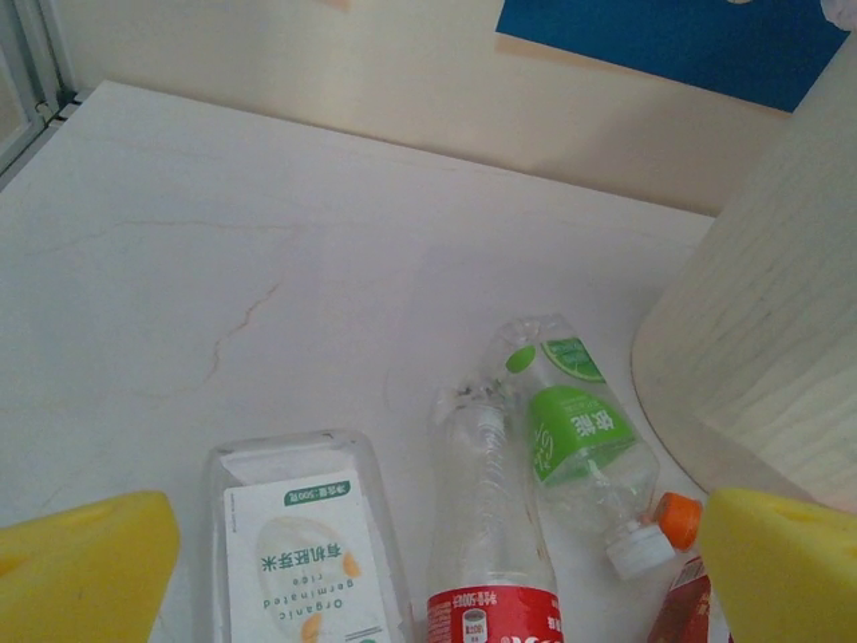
Query: In the camera image, is it false that the flat white-labelled bottle at 300,549 isn't on the red-labelled bottle at 496,536's left?
Result: yes
Query: If you're looking at the red-labelled bottle at 496,536 in the image and want to look at the flat white-labelled bottle at 300,549 next, which way do you shift your gaze, right or left?
Result: left
Query: Imagine arms parked at each side of the frame. Which arm, right or left, would need to stretch less to reach the green-labelled bottle at 576,429?
Result: right
